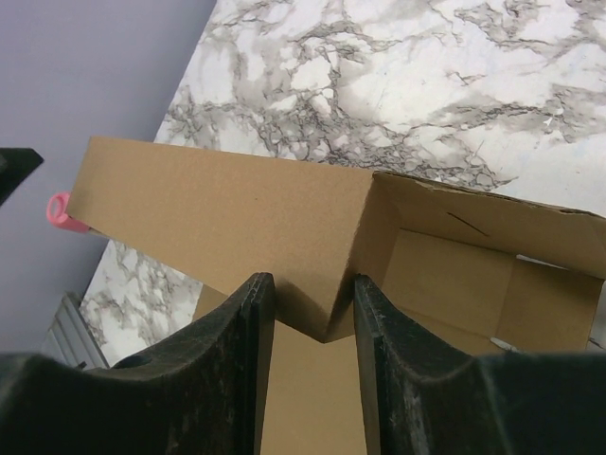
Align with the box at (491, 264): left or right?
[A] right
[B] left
A
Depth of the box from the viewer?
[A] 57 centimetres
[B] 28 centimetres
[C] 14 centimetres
B
